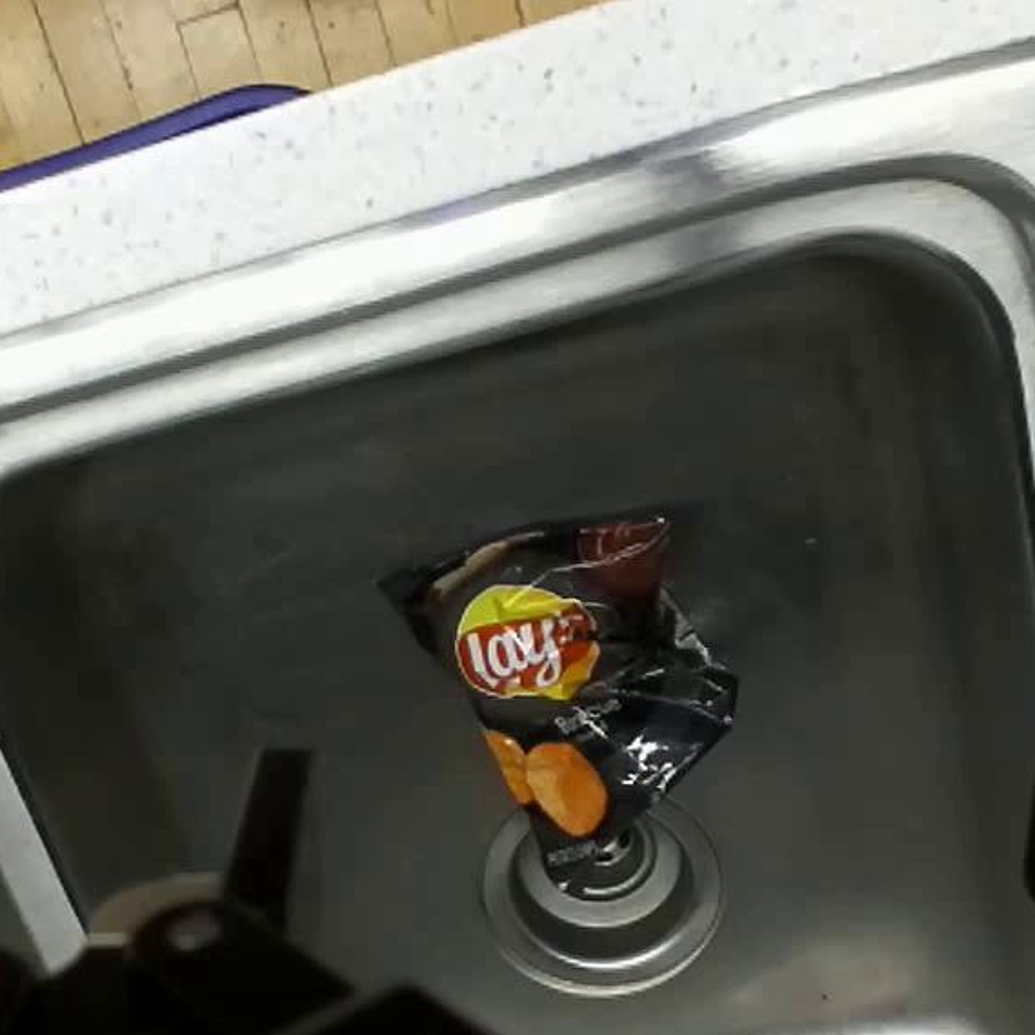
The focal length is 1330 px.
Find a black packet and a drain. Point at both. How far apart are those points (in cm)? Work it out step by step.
Black packet: at (604, 681), depth ~ 53.9 cm
Drain: at (613, 950), depth ~ 65.2 cm
Gap in the image plane ~ 13.7 cm
Depth gap = 65.2 - 53.9 = 11.3 cm
Straight-line distance = sqrt(gap in the image plane**2 + depth gap**2) = sqrt(13.7**2 + 11.3**2) = 17.8 cm
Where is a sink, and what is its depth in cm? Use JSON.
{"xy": [850, 639], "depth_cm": 56.7}
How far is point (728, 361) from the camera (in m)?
0.53
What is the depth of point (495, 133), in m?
0.38
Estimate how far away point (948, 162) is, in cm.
37.6
